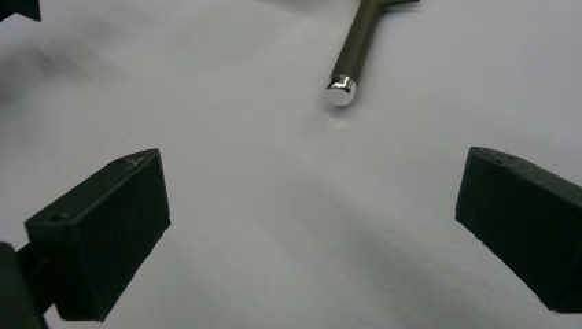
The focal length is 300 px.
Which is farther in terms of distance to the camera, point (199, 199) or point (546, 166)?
point (199, 199)

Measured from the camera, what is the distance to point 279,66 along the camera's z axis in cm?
23.5

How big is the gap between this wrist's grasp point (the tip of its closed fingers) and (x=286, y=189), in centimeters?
6.3

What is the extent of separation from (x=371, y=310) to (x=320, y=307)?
0.022 metres

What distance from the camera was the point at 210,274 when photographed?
156mm

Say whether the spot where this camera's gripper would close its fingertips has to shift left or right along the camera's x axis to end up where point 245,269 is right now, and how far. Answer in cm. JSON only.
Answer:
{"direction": "left", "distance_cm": 3.2}

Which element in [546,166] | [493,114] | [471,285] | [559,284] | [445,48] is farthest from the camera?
[445,48]

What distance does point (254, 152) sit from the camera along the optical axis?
19.4 centimetres

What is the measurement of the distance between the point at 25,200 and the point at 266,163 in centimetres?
18.7

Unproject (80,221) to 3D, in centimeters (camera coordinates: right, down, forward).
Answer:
(-3.9, 1.1, 5.5)

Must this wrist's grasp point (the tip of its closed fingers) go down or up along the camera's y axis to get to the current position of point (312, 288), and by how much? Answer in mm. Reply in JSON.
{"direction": "down", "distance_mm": 52}

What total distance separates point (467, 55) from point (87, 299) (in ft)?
0.765

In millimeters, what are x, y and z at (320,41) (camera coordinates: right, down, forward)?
(24, -99, 240)

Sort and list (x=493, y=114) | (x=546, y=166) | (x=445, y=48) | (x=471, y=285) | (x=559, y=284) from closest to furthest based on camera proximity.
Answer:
1. (x=559, y=284)
2. (x=471, y=285)
3. (x=546, y=166)
4. (x=493, y=114)
5. (x=445, y=48)

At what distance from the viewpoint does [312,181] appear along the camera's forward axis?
17.3 cm

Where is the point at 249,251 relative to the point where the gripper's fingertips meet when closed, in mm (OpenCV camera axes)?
(-31, 40, 46)

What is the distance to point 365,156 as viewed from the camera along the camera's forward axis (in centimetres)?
17.3

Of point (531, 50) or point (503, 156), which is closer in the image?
point (503, 156)

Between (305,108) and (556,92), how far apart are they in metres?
0.145

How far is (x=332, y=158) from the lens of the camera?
0.178m

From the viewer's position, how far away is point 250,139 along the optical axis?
0.660 feet

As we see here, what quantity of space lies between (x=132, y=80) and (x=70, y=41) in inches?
5.88

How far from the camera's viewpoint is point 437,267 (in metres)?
0.133

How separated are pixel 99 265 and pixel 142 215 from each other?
0.017 meters

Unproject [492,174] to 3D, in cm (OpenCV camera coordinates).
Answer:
(5.4, 0.3, 7.9)

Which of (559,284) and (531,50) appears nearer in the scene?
(559,284)

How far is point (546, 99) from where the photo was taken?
0.546 feet
